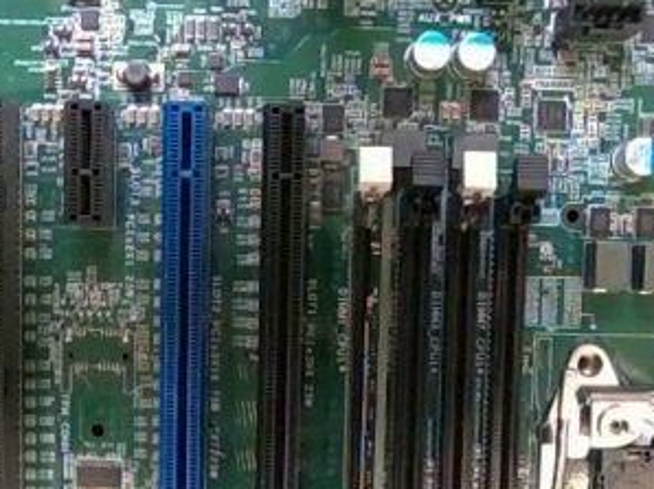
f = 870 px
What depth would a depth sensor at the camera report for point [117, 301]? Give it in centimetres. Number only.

18.7

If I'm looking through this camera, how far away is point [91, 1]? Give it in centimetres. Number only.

18.9

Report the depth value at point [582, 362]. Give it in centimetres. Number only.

19.0

